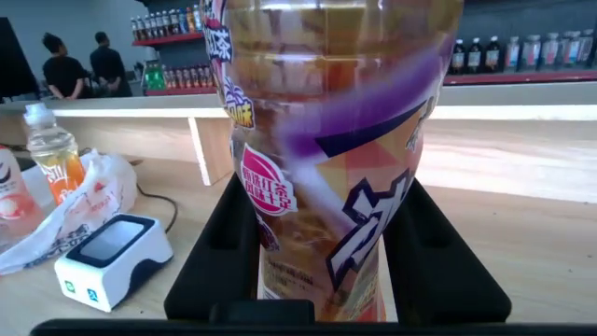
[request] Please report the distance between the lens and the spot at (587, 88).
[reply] ~438 millimeters.
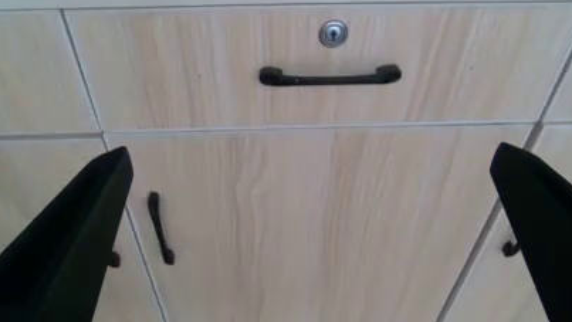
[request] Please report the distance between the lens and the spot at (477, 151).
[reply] ~530 millimeters.
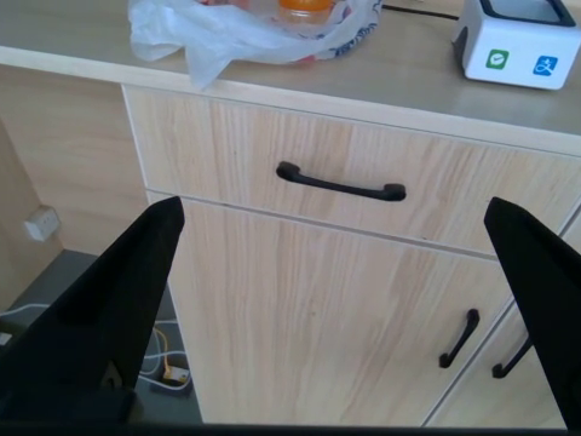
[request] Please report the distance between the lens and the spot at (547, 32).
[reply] ~368 millimeters.
